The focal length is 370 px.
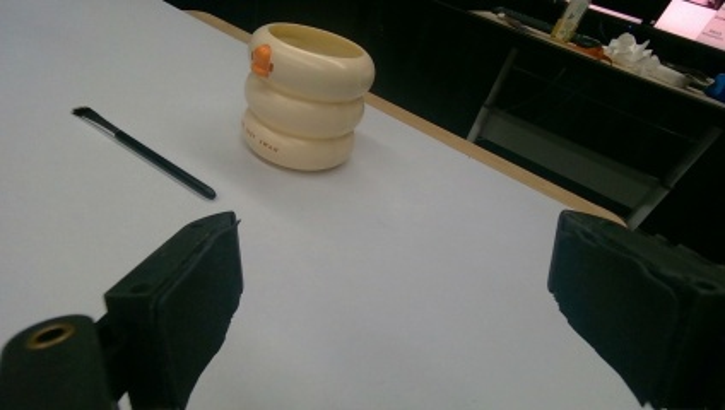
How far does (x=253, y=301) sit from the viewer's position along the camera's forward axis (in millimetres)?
210

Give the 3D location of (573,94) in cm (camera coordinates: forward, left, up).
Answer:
(156.7, -89.8, 46.7)

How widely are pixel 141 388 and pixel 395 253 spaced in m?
0.222

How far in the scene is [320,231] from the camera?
27.2 centimetres

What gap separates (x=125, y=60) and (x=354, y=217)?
12.73 inches

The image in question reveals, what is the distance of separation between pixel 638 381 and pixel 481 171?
1.233 ft

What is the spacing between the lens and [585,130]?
1.600 m

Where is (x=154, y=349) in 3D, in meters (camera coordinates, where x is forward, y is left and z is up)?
(0.061, 0.034, -0.024)

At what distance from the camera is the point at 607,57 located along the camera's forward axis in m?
1.100

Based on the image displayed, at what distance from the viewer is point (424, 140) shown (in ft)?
1.498

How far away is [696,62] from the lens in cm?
129.1

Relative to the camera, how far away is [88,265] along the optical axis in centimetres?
19.8

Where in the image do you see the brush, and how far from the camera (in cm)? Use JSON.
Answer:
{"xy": [146, 152], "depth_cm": 28.1}

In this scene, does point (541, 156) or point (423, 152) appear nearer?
point (423, 152)

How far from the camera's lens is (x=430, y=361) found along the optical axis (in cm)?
21.1

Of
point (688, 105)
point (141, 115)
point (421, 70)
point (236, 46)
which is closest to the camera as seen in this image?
point (141, 115)

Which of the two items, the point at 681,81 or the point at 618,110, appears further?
the point at 618,110

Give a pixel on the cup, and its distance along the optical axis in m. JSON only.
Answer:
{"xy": [305, 94], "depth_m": 0.278}

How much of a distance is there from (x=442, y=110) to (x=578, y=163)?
74.5 centimetres
